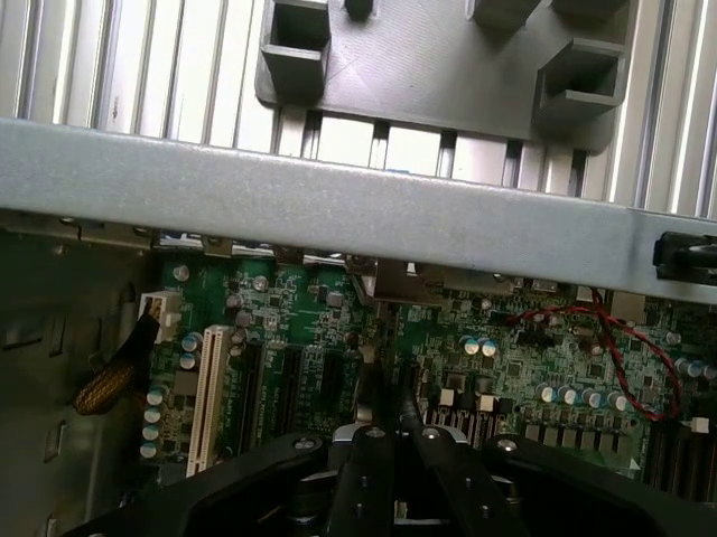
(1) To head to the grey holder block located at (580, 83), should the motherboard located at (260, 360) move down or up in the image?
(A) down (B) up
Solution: (B) up
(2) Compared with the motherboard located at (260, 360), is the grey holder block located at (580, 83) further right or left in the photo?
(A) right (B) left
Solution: (A) right
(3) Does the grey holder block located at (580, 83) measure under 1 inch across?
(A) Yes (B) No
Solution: (B) No
